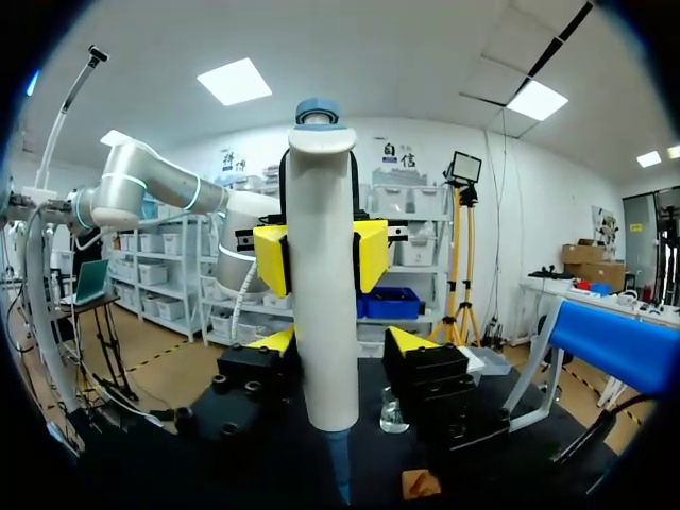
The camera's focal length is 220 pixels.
From the lens, point (193, 291) is about 2.21 m away.
The camera sees point (400, 324) at a depth of 2.14 m.
The camera is separated from point (272, 85) by 1.69 m.
Judging by eye, point (187, 336) is 2.02 m from the camera.
The estimated depth of point (206, 224) from the camera is 2.24 m.
From where the picture was taken, point (371, 139) is about 2.30 m away.
Point (368, 118) appears at a camera distance of 2.30 m.
